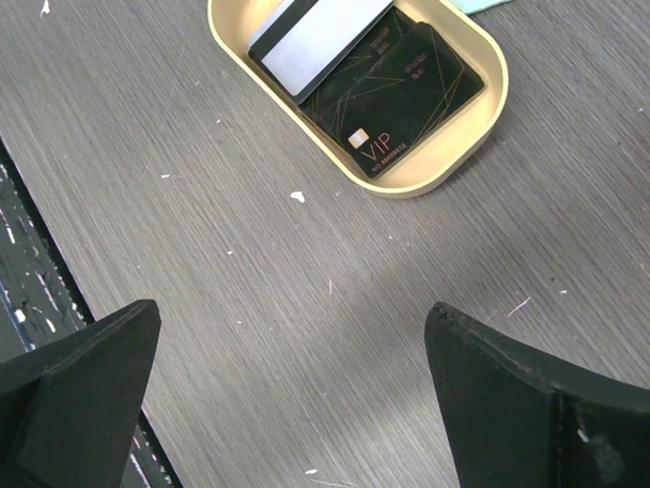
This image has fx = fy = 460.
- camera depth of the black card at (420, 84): 27.6 cm
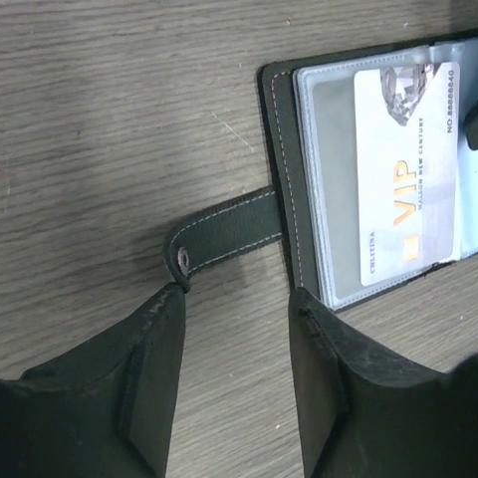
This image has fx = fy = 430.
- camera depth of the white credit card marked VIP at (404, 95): 16.7 cm
